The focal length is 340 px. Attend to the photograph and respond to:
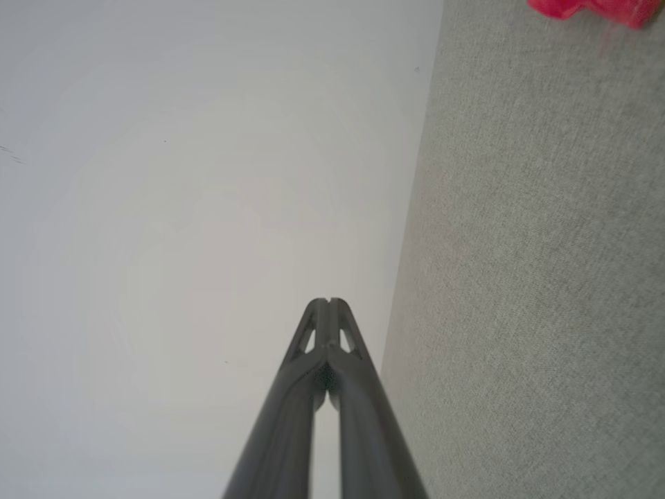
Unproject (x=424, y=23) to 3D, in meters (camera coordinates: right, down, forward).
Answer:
(0.140, -0.342, 0.511)

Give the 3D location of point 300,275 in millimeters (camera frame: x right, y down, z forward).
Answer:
(-61, 51, 664)

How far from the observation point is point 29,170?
50.0 cm

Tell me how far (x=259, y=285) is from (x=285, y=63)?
0.384 m

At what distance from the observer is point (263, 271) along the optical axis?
642 mm

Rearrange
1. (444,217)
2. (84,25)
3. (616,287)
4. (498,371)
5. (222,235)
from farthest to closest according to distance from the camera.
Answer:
(222,235), (84,25), (444,217), (498,371), (616,287)

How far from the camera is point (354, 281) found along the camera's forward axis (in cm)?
69.1

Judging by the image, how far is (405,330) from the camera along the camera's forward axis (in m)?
0.383

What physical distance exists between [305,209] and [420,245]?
0.311 meters

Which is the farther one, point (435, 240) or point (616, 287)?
point (435, 240)

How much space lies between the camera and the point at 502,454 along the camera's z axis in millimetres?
197

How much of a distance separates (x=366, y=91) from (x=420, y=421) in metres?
0.471

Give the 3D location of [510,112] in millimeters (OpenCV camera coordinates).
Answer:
(102, -78, 194)

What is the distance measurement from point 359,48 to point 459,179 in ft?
1.212

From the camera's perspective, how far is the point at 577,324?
14.7cm

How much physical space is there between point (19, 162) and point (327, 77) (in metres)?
0.489

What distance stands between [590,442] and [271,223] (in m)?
0.532

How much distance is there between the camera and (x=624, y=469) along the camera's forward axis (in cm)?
12.5

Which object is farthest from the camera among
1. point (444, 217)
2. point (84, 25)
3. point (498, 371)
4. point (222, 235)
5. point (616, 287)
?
point (222, 235)

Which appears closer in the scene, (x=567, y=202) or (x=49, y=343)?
(x=567, y=202)

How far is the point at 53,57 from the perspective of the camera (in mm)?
441

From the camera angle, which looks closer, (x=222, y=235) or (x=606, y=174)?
(x=606, y=174)

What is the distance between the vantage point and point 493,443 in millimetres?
206
